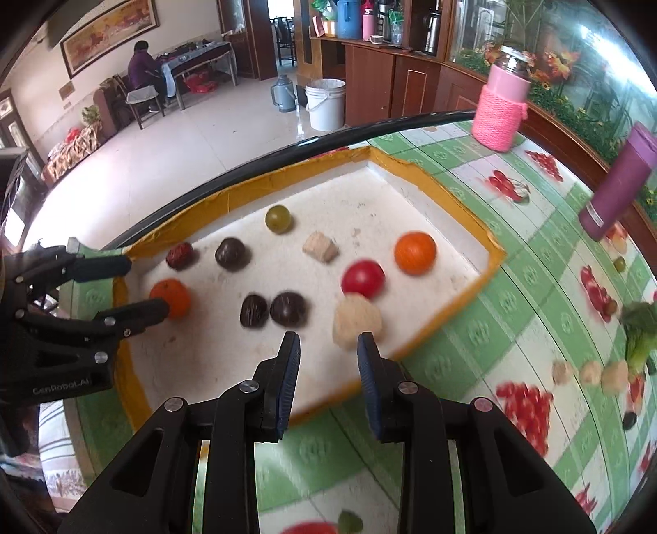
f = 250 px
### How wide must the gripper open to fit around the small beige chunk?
1.1 inches.

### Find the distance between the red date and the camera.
7.9 inches.

